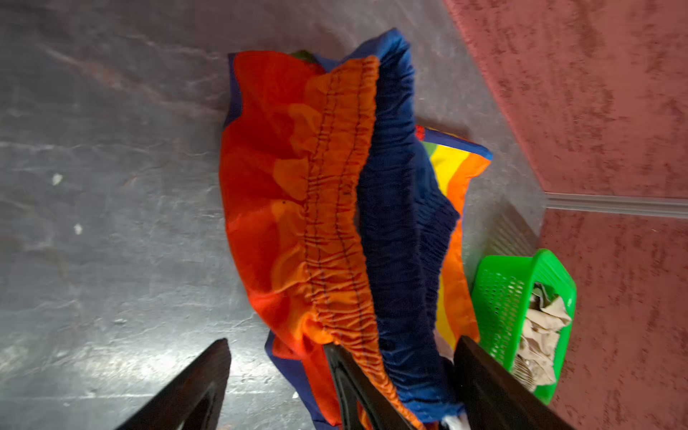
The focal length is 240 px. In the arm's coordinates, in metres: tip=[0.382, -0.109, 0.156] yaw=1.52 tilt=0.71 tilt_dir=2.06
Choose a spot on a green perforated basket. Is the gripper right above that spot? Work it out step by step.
Green perforated basket: at (507, 276)
Going straight down, the gripper lands at: (239, 259)
Error right in the picture ≈ 0.421 m
Error up in the picture ≈ -0.091 m
Picture right, in the arm's axes = (cos(yaw), sin(yaw)) = (cos(1.52), sin(1.52)) = (0.051, 0.999)
Picture up, in the arm's axes = (-sin(yaw), cos(yaw)) = (-0.999, 0.051)
Move = error right × picture right + error up × picture up = 0.421 × (0.051, 0.999) + (-0.091) × (-0.999, 0.051) = (0.112, 0.416) m
Goal = tip + move = (0.382, -0.109) + (0.112, 0.416) = (0.494, 0.307) m
Length of the move = √(0.112² + 0.416²) = 0.431 m
Lined up (within 0.02 m)? 0.431 ≥ 0.02, so no
